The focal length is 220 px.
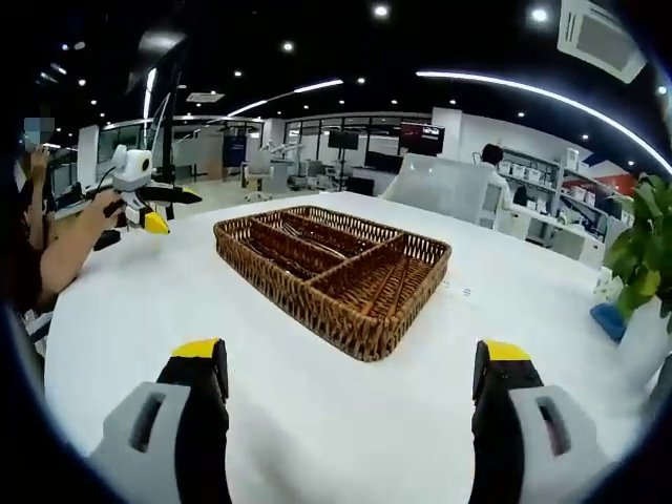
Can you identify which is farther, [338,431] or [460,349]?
[460,349]

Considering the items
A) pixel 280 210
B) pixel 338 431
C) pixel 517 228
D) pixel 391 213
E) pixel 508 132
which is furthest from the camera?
pixel 508 132

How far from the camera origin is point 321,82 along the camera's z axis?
379.9 centimetres

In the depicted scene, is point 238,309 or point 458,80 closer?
point 238,309

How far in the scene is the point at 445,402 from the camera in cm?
14.3

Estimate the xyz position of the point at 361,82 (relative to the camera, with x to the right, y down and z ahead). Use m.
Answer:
(0.291, -3.434, 3.801)

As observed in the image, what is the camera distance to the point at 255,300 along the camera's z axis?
0.256m

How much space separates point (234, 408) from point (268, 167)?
476.9 centimetres

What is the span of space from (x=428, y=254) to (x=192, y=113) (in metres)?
7.086

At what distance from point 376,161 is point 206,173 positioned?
4400 mm

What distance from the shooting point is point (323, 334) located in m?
0.210

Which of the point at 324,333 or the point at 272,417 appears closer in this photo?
the point at 272,417

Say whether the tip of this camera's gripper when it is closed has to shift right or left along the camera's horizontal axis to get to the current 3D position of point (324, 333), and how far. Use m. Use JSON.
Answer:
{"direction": "left", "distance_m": 0.034}

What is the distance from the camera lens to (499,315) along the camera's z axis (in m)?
0.257

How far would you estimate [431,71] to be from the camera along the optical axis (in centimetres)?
262.5

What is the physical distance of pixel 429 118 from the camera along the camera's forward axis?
4.644 metres

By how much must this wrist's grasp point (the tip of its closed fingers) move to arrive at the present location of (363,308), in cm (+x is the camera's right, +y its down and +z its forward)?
(0.7, 2.0, 12.6)

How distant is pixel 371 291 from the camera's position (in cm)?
29.0

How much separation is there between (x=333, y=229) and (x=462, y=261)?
27.6 cm

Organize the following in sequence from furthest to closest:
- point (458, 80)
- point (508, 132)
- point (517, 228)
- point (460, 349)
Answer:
point (508, 132) > point (458, 80) > point (517, 228) > point (460, 349)

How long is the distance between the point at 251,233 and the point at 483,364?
42.7 centimetres

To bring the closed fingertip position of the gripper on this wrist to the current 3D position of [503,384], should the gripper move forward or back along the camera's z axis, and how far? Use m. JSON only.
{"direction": "back", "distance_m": 0.072}

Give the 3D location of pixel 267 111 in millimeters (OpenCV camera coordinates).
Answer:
(-2274, -3737, 5167)

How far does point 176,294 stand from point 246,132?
6.376m

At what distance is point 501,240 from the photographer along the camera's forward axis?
2.005 ft

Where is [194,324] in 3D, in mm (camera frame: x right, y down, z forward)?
(-171, 90, 193)

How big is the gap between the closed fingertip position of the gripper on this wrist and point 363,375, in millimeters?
77
